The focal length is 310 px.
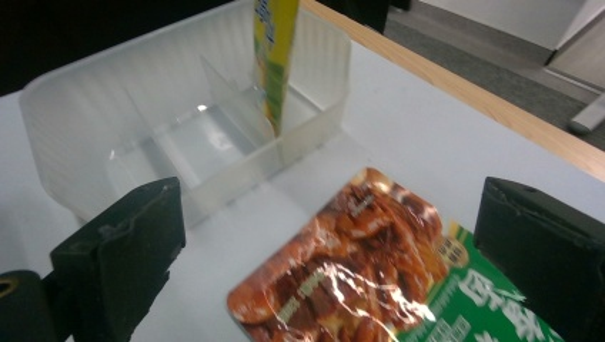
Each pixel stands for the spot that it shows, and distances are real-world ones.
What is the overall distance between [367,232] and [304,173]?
8.2 centimetres

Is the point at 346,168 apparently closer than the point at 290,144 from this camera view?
No

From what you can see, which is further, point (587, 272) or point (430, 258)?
point (430, 258)

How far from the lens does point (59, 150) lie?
0.224 m

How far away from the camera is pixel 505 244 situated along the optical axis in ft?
0.253

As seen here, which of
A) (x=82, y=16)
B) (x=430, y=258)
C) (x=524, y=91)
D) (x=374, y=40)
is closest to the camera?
(x=430, y=258)

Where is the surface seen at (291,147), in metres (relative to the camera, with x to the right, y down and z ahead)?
(-0.009, -0.020, 0.264)

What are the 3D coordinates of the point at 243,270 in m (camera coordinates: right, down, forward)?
(-0.044, 0.075, 0.233)

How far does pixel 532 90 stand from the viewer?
1.303 m

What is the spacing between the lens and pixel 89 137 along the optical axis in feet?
0.921

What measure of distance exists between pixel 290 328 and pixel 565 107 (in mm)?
1522

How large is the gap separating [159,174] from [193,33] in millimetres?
137

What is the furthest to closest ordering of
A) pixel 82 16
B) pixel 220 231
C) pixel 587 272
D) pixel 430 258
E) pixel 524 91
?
pixel 524 91 > pixel 82 16 > pixel 220 231 > pixel 430 258 > pixel 587 272

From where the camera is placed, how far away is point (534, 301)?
0.071m

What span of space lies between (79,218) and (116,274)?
10.40 inches

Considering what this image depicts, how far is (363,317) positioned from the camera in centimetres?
19.7

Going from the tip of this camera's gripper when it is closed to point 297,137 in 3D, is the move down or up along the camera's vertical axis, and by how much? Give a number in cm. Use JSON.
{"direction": "up", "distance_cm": 3.4}

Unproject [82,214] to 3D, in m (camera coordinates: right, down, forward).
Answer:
(-0.134, 0.027, 0.188)

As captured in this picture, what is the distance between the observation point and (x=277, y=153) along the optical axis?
0.839 ft

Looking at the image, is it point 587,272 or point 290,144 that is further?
point 290,144

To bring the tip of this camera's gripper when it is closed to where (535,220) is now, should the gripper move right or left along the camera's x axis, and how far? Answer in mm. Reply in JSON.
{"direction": "right", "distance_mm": 43}

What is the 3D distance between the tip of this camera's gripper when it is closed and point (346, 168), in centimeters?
17.5

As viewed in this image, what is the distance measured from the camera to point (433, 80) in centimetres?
38.5

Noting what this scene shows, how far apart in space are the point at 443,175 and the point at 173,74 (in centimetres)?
27.0

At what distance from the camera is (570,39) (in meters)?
1.364

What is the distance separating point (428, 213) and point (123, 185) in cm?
27.0

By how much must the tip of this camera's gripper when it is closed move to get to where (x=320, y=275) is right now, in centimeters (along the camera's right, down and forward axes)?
(0.4, 6.7, 10.3)
